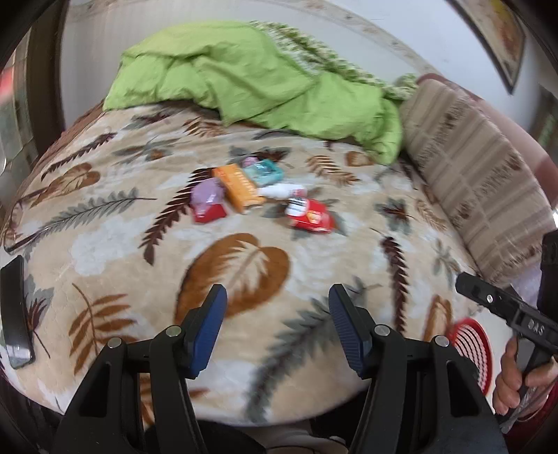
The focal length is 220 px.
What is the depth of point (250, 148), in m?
0.48
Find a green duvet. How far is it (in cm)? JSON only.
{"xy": [250, 80], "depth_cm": 47.7}
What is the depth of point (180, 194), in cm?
32.3
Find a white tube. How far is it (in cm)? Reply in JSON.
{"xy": [279, 190], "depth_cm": 35.9}
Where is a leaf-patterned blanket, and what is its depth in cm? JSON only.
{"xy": [104, 227], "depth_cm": 23.5}
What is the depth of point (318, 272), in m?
0.30
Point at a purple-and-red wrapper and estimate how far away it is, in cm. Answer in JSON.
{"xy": [208, 204], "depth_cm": 29.7}
